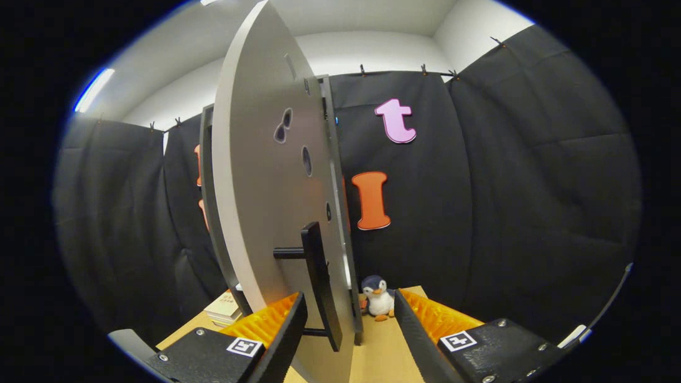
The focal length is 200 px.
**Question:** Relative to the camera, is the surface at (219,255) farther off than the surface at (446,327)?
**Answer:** Yes.

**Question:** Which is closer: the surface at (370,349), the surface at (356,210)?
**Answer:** The surface at (370,349).

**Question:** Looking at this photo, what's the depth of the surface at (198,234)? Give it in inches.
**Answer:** Approximately 39 inches.

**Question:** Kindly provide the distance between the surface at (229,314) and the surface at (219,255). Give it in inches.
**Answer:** Approximately 14 inches.

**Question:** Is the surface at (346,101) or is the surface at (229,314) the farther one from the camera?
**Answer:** The surface at (346,101).

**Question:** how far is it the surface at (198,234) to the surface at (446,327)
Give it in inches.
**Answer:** Approximately 51 inches.

